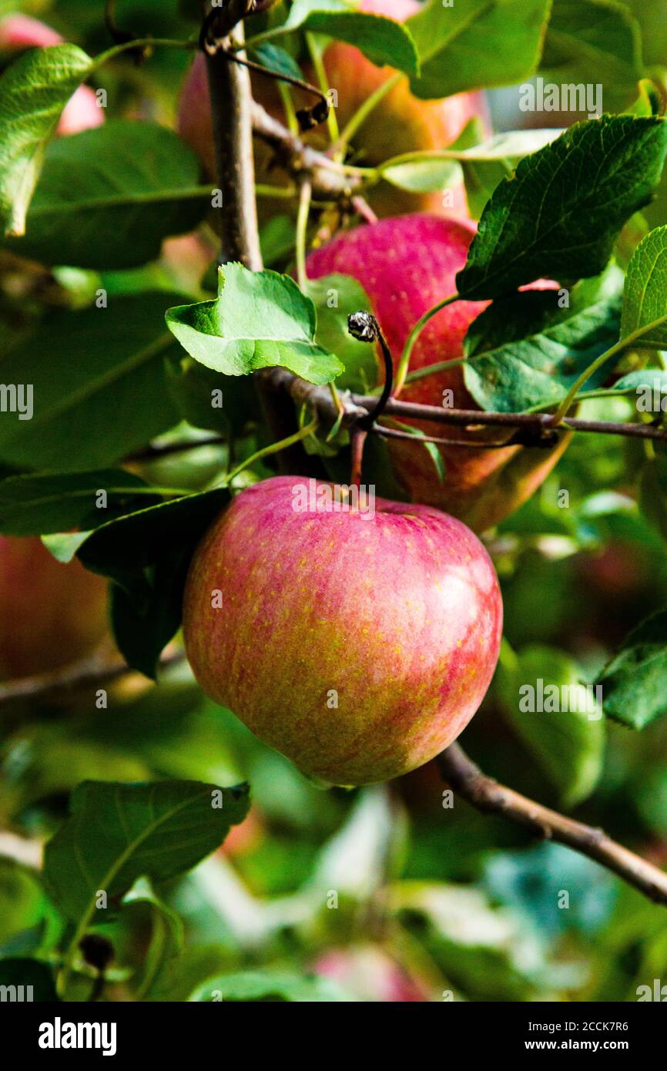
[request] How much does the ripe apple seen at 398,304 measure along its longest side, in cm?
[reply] About 8.3 cm
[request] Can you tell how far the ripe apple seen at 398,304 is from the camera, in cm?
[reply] About 40.6 cm
